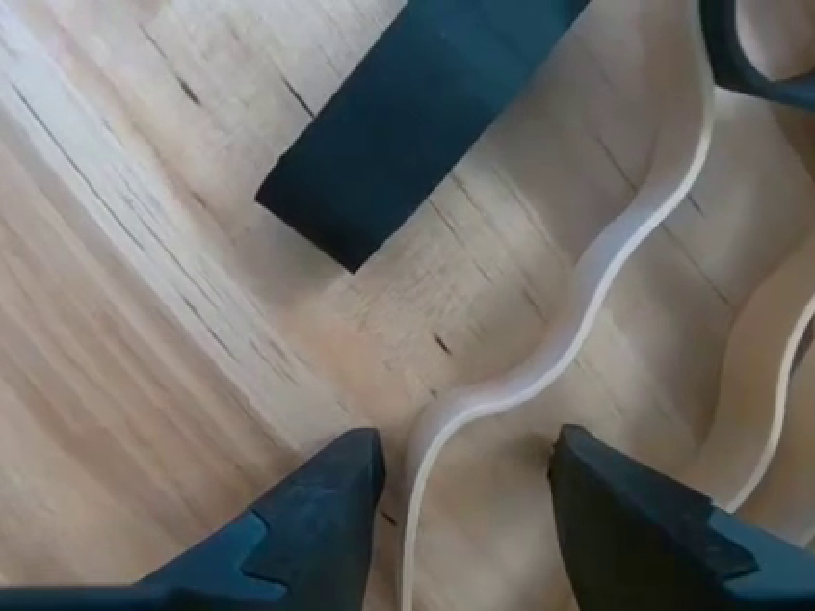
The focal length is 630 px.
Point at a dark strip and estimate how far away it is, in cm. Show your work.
Position in the image: (449, 64)
Opposite edges: (366, 54), (473, 143)
Span in the image = √((473 - 366)² + (143 - 54)²) = 139 px
Real span ≈ 1.9 cm
Distance from the camera = focal length × real span / span in the image = 630 × 1.9 / 139 = 8.6 cm
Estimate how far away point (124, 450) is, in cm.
10.1
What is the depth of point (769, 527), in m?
0.104
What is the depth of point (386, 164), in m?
0.086
